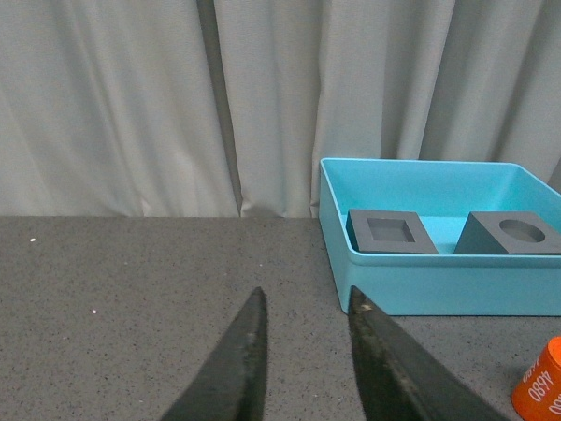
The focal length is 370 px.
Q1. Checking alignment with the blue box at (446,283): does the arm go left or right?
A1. Right

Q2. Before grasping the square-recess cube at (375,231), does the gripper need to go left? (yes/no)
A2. No

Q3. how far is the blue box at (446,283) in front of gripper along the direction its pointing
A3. 25.1 cm

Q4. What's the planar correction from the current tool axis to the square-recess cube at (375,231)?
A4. Right 13.0 cm and down 17.3 cm

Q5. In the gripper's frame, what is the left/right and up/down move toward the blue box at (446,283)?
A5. Right 19.2 cm and down 19.2 cm

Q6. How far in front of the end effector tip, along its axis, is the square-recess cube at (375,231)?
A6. 33.2 cm

